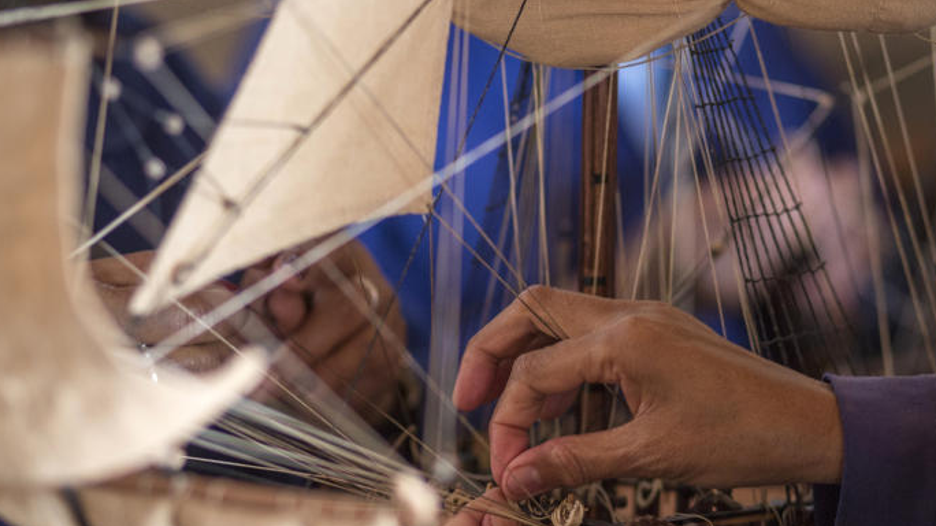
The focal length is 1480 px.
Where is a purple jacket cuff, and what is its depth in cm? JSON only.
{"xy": [898, 510], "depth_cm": 51.6}
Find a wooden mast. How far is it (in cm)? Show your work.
Pixel: (600, 219)
Endpoints: (594, 428), (611, 71)
Apparent size = sqrt((611 - 594)^2 + (428 - 71)^2) = 357 px
Physical size: about 17.0 cm
Depth = focal length * physical size / apparent size = 1480 * 17.0 / 357 = 70.5 cm
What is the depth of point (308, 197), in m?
0.471
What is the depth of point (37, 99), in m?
0.331
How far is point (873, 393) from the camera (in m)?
0.527
